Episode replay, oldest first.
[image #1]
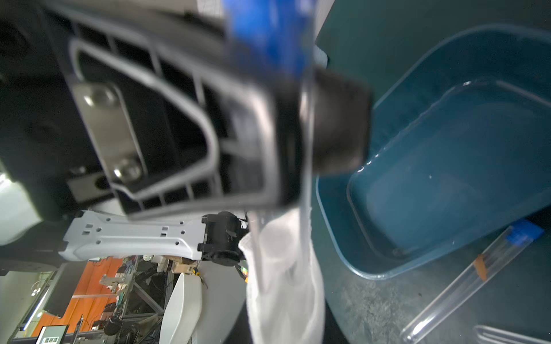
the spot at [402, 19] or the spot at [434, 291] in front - The spot at [434, 291].
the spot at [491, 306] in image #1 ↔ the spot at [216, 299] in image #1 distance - 0.596 m.
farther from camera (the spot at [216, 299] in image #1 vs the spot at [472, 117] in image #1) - The spot at [216, 299] in image #1.
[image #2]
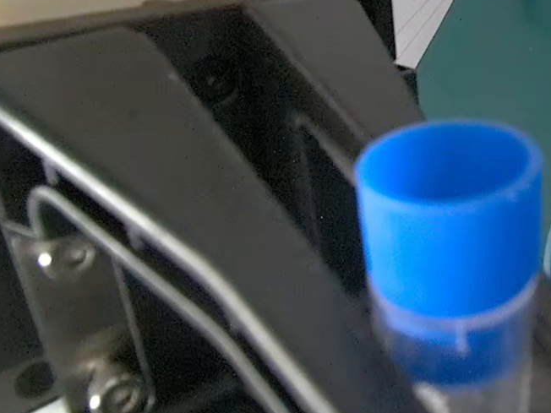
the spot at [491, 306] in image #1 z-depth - 0.169 m.
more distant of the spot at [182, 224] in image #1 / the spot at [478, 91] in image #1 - The spot at [182, 224] in image #1.
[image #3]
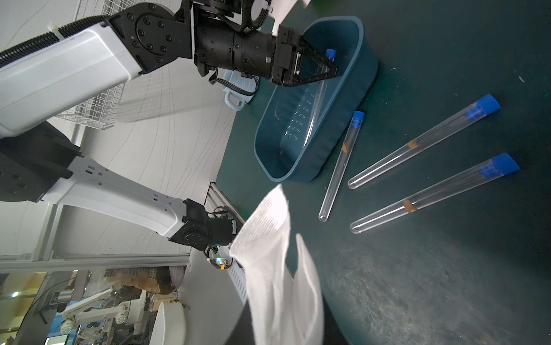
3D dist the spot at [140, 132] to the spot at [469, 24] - 0.764 m.
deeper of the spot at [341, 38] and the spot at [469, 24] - The spot at [341, 38].
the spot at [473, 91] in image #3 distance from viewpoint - 0.191 m.
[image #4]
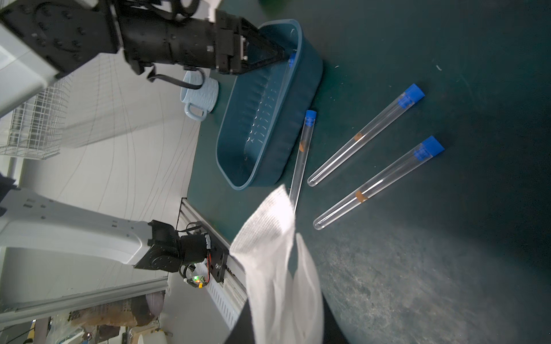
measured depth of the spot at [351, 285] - 0.216 m.
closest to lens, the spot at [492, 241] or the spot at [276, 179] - The spot at [492, 241].
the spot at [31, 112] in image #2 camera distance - 0.077 m.
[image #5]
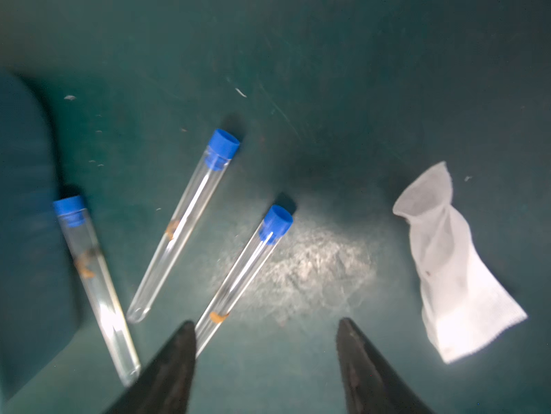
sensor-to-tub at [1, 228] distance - 0.131 m.
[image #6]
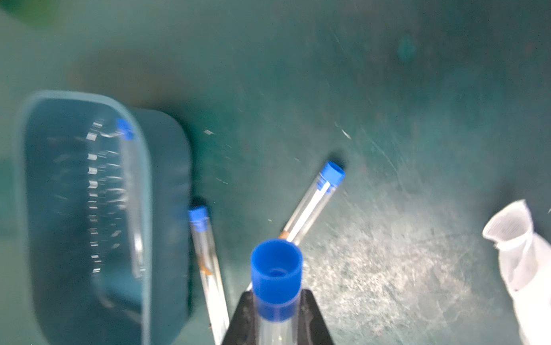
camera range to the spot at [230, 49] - 0.227 m.
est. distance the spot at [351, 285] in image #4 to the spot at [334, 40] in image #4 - 0.305 m.
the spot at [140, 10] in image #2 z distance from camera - 0.097 m.
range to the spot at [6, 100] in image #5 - 0.130 m.
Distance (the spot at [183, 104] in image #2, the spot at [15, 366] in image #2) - 0.057 m.
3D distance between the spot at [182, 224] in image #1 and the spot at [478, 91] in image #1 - 0.445 m.
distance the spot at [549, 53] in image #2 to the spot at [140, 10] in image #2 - 0.403 m.
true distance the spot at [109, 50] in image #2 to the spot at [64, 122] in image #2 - 0.013 m.
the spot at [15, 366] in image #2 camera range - 0.112 m.
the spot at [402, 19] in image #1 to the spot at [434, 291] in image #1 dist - 0.389 m.
